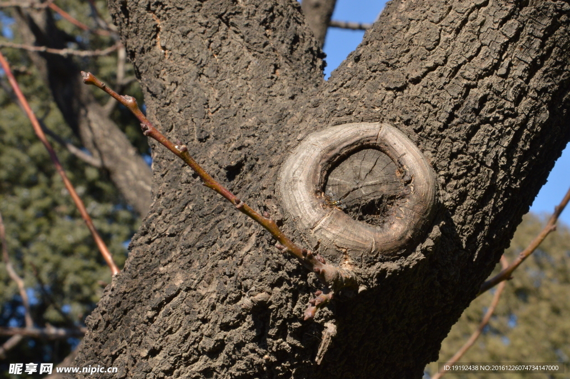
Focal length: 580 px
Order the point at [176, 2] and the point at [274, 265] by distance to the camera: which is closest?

the point at [274, 265]

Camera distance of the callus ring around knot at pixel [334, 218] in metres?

approximately 0.288 metres

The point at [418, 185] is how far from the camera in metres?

approximately 0.295 metres

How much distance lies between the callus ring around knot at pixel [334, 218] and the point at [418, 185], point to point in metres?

approximately 0.047 metres

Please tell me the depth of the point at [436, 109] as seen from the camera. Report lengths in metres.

approximately 0.315 metres

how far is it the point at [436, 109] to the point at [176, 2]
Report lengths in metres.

approximately 0.195 metres

